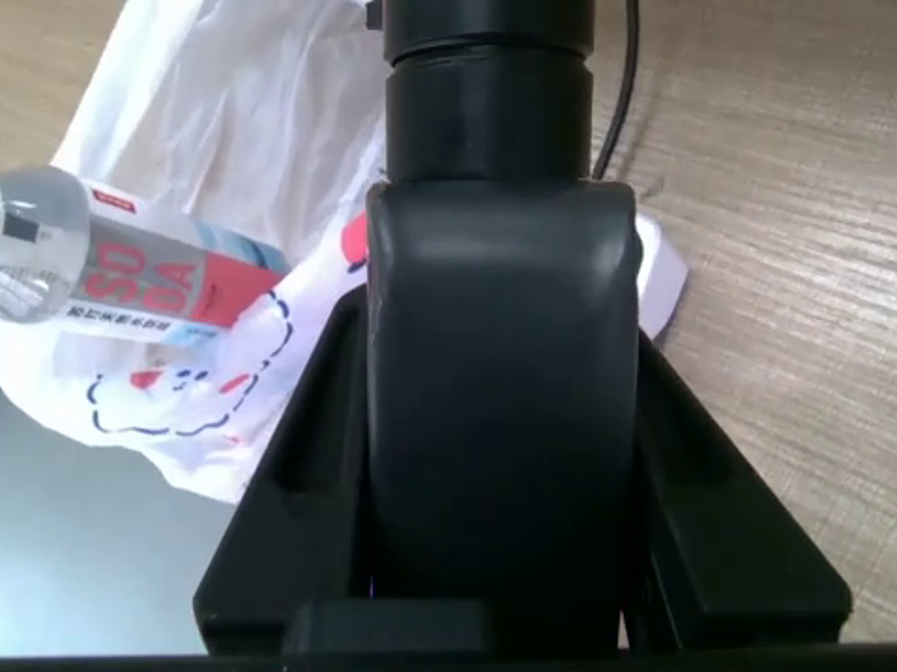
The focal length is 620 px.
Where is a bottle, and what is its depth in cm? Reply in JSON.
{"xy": [77, 259], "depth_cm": 20.7}
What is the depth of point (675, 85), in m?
0.269
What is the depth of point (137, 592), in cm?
136.6
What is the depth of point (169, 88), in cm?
37.4
